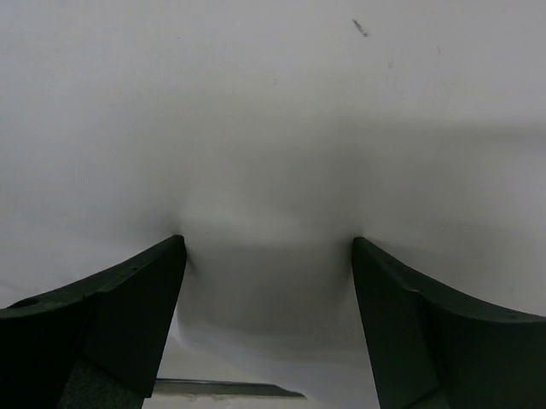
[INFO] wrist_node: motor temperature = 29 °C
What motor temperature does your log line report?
29 °C
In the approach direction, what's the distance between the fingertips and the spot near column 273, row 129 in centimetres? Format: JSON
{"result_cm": 1.9}
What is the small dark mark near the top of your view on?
the pale surface
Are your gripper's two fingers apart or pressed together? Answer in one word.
apart
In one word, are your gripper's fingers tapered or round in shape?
tapered
